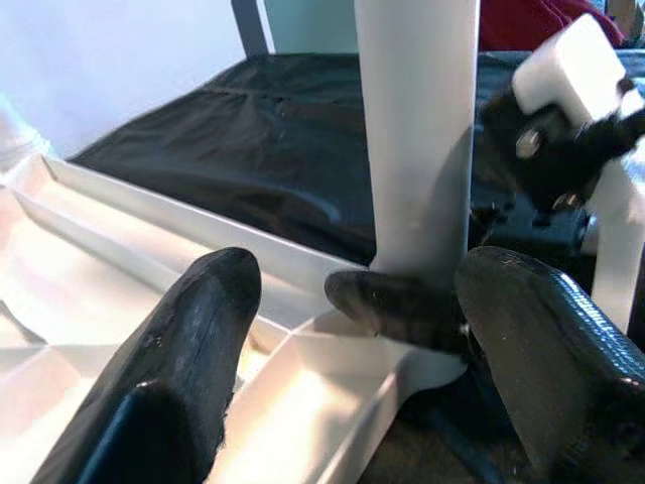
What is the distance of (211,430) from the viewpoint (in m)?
0.067

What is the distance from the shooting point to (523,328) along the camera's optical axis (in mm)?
73

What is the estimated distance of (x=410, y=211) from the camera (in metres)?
0.151

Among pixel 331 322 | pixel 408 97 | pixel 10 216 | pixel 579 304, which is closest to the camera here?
pixel 579 304

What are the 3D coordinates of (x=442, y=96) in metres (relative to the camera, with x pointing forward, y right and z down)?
(0.128, 0.036, -0.046)

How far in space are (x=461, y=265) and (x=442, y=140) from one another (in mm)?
53

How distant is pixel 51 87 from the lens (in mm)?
474

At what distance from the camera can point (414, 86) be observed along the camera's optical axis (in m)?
0.127

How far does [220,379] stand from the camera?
72 millimetres

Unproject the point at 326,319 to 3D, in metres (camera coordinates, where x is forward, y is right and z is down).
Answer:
(0.183, 0.000, 0.034)

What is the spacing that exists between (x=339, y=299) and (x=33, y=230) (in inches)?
11.80

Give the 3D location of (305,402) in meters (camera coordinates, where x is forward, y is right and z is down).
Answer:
(0.172, -0.009, 0.067)

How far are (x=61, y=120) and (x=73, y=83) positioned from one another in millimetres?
48

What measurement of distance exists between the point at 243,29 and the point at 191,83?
16.3cm

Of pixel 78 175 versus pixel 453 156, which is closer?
pixel 453 156

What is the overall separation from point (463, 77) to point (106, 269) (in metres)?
0.245

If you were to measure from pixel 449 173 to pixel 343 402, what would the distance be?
0.328 ft

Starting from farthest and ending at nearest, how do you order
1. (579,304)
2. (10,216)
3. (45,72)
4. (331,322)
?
(45,72) → (10,216) → (331,322) → (579,304)

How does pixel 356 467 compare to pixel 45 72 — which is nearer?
pixel 356 467

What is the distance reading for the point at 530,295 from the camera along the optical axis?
0.236 feet

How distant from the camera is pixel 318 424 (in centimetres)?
16.4

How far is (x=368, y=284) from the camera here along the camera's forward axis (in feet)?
0.534

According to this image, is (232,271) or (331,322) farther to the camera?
(331,322)
